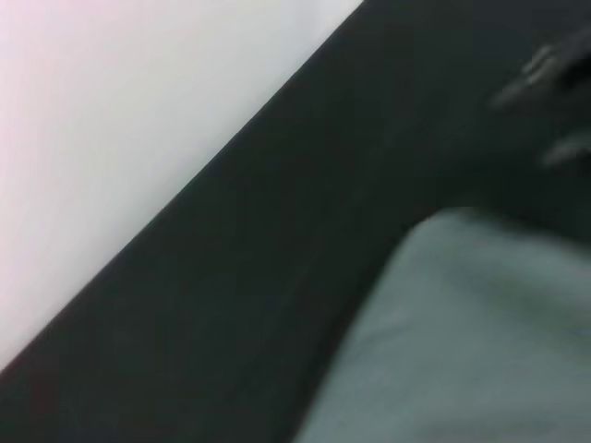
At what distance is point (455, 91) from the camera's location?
0.474 meters

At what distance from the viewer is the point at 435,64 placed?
19.81 inches

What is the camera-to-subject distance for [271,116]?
1.587ft

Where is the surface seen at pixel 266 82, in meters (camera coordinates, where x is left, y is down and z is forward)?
(0.020, -0.124, 0.493)

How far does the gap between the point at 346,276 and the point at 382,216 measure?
0.056 metres

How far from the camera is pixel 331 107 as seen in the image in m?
0.482

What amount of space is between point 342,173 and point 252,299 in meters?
0.124

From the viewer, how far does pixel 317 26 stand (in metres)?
0.519

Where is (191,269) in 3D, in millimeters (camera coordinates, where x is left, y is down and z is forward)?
(68, 31, 389)

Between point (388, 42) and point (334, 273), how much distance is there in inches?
10.62

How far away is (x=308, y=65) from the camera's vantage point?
0.529m

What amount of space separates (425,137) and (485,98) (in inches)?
2.66

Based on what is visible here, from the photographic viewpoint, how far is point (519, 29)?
20.56 inches

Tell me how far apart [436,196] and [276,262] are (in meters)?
0.125

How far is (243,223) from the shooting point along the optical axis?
0.408m

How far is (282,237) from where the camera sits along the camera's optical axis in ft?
1.296

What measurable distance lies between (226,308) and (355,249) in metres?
0.095

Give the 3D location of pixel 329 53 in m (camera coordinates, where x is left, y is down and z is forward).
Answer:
(-0.038, -0.162, 0.536)
